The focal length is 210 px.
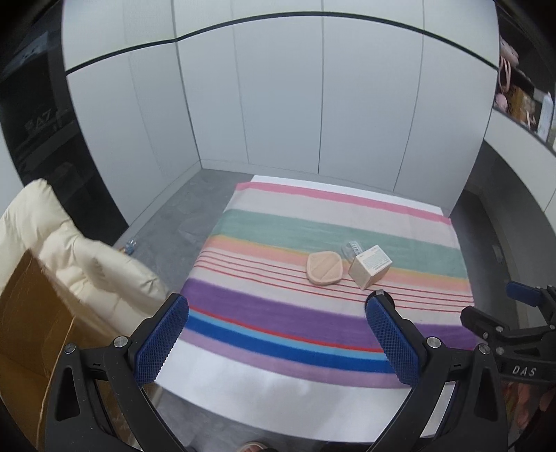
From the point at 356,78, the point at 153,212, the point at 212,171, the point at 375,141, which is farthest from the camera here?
the point at 212,171

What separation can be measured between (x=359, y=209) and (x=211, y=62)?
3.917 feet

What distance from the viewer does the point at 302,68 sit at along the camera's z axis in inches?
32.16

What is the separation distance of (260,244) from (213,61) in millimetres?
1183

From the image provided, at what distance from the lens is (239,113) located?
112.8 centimetres

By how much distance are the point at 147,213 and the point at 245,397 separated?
1.267m

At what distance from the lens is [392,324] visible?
0.077 m

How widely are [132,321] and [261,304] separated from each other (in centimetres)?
28.8

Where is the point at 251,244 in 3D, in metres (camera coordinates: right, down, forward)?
(-0.049, 0.018, 0.416)

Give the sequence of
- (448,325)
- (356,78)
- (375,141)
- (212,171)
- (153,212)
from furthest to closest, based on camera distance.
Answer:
(212,171)
(153,212)
(375,141)
(356,78)
(448,325)

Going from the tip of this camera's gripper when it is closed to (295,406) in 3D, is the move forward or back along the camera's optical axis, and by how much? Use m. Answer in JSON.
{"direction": "forward", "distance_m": 0.089}

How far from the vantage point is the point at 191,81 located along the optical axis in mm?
1034

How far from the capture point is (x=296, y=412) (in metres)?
0.213

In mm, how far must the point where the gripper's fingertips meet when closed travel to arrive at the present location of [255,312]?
212

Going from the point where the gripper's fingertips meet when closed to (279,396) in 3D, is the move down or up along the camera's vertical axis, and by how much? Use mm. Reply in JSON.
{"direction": "down", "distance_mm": 186}

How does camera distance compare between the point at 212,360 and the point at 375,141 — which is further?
the point at 375,141

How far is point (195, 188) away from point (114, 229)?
24.68 inches

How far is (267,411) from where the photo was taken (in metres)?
0.216

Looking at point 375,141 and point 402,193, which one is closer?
point 375,141

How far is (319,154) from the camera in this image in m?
1.156

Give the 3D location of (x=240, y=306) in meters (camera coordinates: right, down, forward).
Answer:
(-0.057, 0.116, 0.328)

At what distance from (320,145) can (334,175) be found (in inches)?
7.98

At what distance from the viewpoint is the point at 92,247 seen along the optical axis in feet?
1.076

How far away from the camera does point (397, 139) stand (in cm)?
90.2

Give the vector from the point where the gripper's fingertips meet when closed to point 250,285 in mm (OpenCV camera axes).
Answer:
(-45, 52, 224)

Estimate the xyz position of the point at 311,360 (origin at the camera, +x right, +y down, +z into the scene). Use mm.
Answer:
(50, 179, 265)

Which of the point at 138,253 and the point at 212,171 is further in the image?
the point at 212,171
